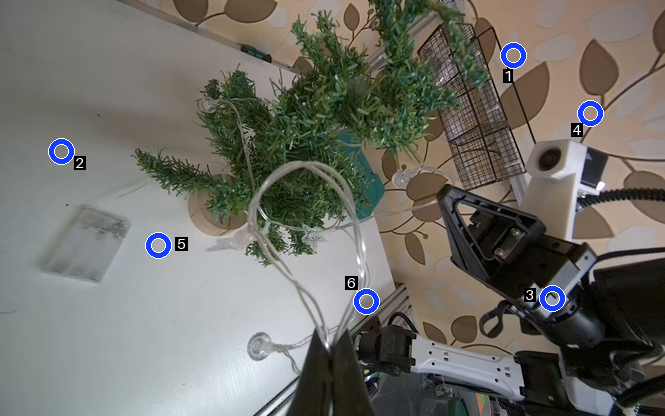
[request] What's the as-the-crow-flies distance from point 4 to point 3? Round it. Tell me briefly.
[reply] I get 59 cm.
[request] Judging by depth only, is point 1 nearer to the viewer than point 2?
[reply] nope
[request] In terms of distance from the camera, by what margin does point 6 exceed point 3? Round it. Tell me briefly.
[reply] Roughly 49 cm farther from the camera.
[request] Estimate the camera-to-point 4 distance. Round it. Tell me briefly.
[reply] Roughly 51 cm.
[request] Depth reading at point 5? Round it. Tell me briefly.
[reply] About 35 cm from the camera.
